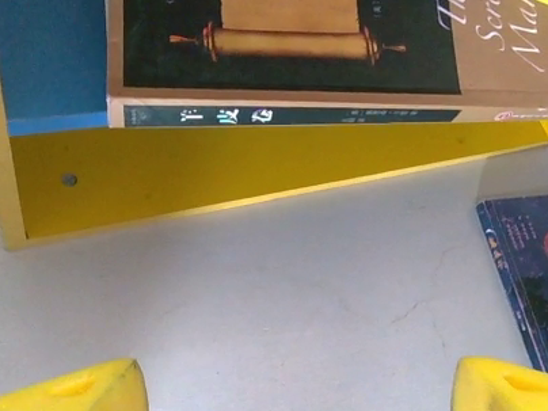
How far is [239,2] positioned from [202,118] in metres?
0.049

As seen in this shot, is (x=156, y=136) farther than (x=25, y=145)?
Yes

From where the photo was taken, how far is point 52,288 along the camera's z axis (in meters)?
0.331

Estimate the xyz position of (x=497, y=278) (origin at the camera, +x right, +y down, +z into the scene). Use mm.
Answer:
(188, 61, 444)

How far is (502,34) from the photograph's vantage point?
0.231 metres

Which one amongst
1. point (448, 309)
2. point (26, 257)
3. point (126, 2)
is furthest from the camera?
point (448, 309)

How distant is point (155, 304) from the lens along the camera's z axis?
1.136 ft

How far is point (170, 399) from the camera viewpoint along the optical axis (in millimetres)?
325

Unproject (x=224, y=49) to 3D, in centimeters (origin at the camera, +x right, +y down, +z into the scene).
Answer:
(-1.9, -6.1, 20.7)

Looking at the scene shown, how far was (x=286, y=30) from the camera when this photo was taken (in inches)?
8.37

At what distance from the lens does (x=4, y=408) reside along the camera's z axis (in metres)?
0.075

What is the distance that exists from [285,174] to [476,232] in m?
0.180

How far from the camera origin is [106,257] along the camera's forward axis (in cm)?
34.9

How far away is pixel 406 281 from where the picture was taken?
1.359ft

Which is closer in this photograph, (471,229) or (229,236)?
(229,236)

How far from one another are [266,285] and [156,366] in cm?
9.1

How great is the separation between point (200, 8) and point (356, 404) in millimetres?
273

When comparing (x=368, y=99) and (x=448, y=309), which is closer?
(x=368, y=99)

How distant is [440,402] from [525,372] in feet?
1.076

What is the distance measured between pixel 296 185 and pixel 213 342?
0.437 feet

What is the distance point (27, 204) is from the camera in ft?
1.109

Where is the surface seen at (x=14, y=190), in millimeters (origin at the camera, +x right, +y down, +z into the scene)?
(-130, -8, 269)

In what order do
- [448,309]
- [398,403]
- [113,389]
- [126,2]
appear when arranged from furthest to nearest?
1. [448,309]
2. [398,403]
3. [126,2]
4. [113,389]
